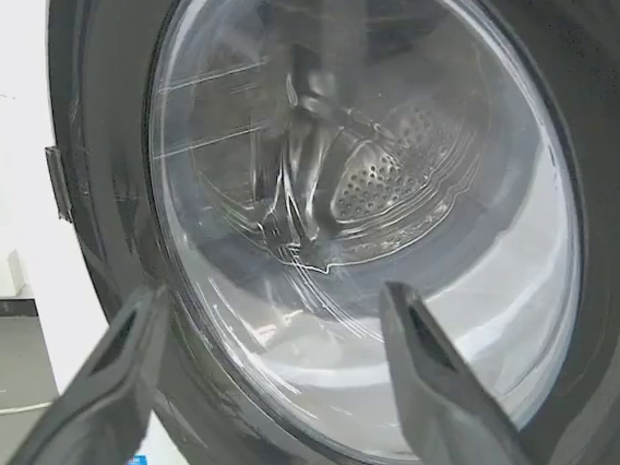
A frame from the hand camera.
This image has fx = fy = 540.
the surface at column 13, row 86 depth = 16.5 inches
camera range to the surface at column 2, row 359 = 38.9 inches
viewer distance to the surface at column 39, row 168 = 17.4 inches
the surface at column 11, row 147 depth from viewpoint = 17.2 inches
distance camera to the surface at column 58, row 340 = 20.1 inches
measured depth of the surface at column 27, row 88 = 16.6 inches
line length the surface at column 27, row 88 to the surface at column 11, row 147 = 2.1 inches
